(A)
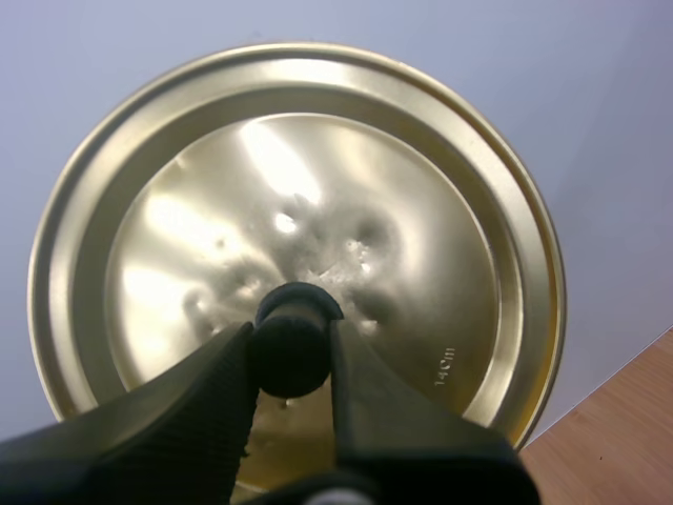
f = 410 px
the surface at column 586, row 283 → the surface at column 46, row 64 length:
0.473 m
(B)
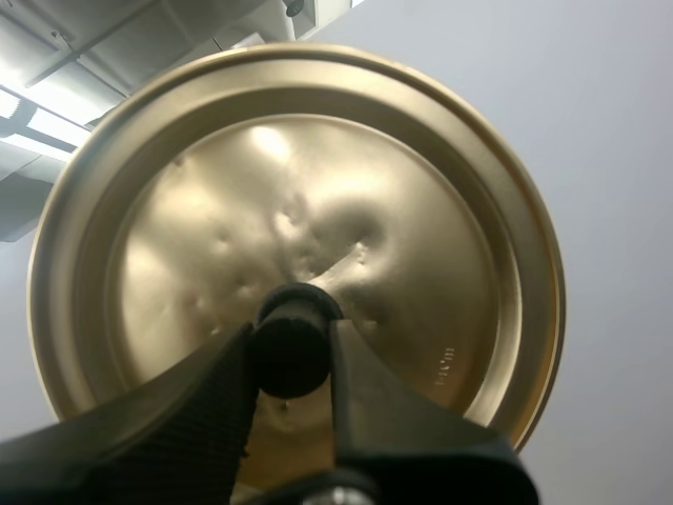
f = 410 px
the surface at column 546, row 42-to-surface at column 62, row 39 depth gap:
1.472 m
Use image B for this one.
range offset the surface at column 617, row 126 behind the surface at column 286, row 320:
0.250 m
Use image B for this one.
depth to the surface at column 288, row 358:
0.116 m
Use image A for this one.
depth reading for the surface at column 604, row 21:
0.299 m
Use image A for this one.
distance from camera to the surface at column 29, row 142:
0.233 m
